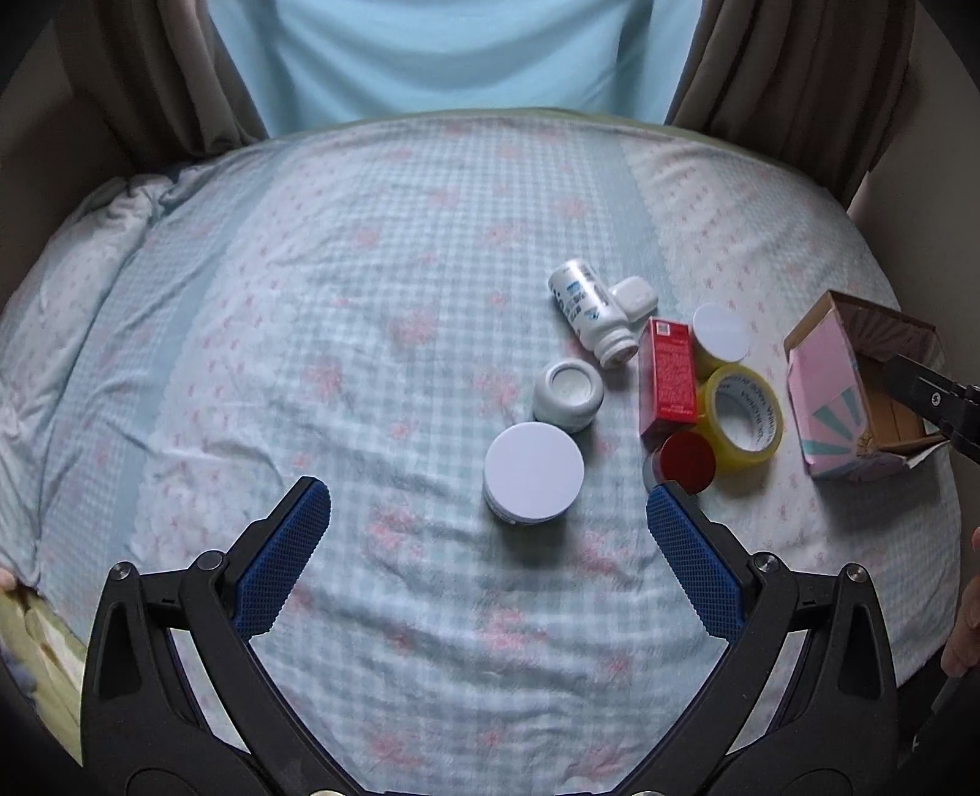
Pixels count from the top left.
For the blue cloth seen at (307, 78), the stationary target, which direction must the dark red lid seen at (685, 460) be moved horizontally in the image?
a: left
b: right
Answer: a: left
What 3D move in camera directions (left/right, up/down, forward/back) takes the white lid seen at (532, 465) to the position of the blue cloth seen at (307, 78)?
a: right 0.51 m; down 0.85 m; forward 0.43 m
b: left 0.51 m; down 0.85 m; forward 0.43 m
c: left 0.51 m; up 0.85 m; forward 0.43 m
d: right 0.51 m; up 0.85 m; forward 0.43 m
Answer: c: left 0.51 m; up 0.85 m; forward 0.43 m
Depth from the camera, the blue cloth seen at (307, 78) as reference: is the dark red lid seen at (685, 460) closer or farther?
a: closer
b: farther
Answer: a: closer
